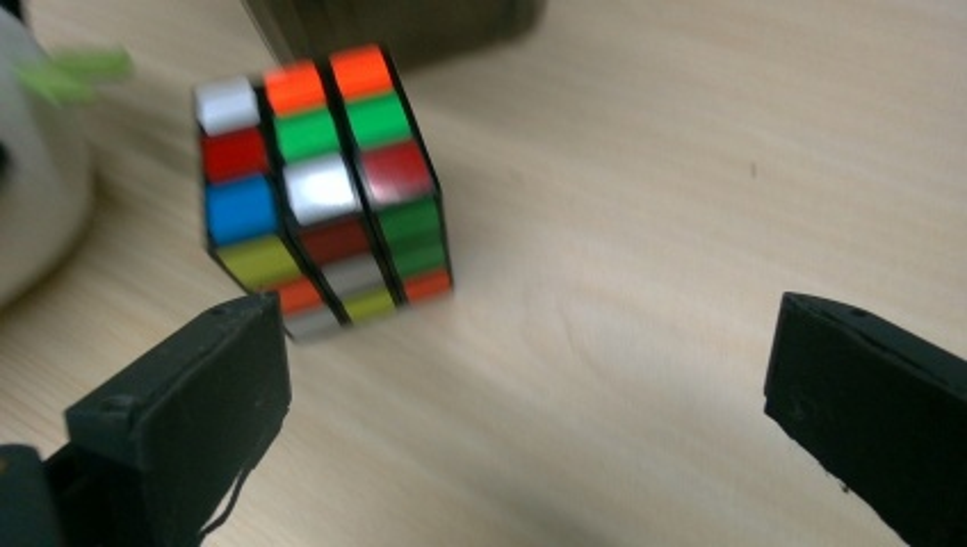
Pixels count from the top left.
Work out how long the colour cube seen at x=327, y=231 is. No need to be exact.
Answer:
3 inches
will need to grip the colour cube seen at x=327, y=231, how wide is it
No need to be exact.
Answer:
2 inches
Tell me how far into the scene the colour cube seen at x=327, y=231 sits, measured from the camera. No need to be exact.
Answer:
5 inches
